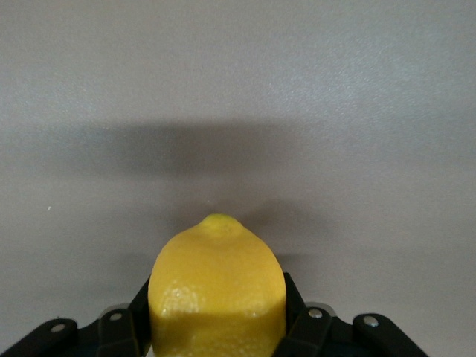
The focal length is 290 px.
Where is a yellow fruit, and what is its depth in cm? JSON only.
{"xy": [217, 288], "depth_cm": 10.8}
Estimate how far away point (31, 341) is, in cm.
9.6
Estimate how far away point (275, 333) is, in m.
0.111
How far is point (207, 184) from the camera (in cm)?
16.0
